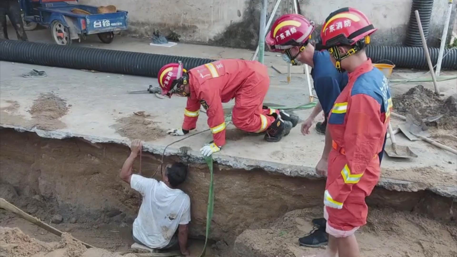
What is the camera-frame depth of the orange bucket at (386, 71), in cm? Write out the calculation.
Opposite edges: (373, 65), (395, 65)
Actual size parallel to the image plane ≈ 23.3 cm
Size in the image = 395 - 373 = 22 px
Focal length ≈ 430 px
Distance from the camera = focal length * actual size / size in the image = 430 * 23.3 / 22 = 455.4 cm
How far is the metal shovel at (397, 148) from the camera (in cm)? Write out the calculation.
Opposite edges: (389, 122), (417, 157)
Actual size parallel to the image plane ≈ 39.2 cm
Size in the image = sqrt((417 - 389)^2 + (157 - 122)^2) = 45 px
Distance from the camera = focal length * actual size / size in the image = 430 * 39.2 / 45 = 374.6 cm
